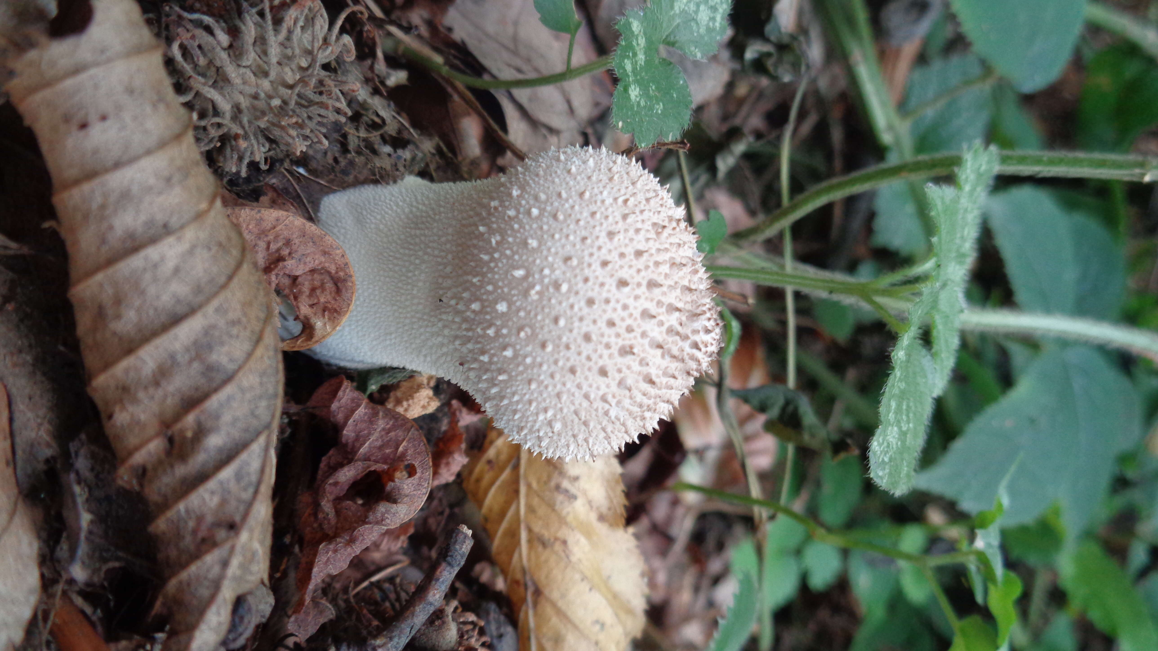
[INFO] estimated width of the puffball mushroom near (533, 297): 1.4 inches
